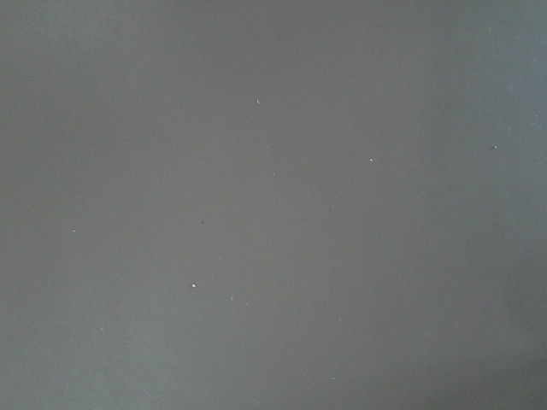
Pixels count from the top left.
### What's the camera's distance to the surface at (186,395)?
It's roughly 0.387 metres from the lens.

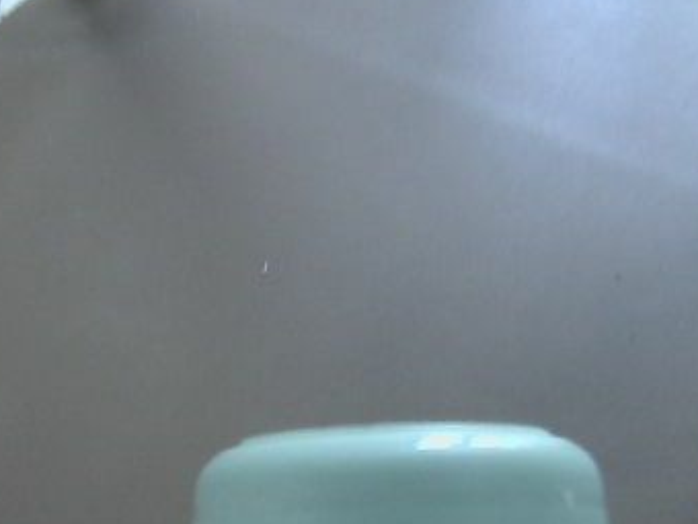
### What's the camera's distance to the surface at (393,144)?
It's roughly 0.561 metres from the lens.

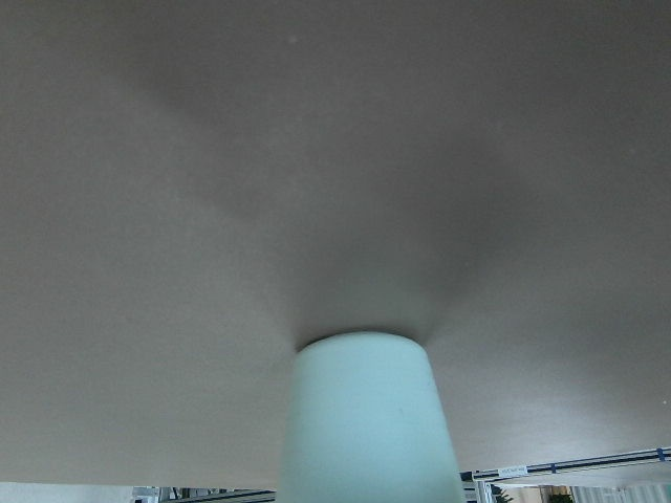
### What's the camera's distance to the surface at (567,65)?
It's roughly 0.086 metres from the lens.

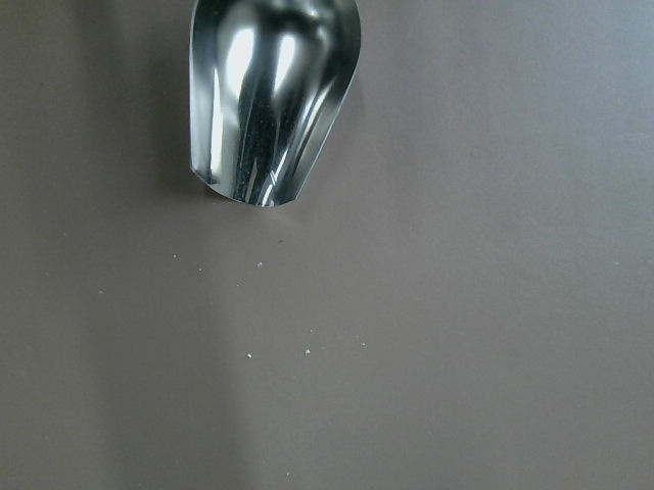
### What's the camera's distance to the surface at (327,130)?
It's roughly 0.288 metres from the lens.

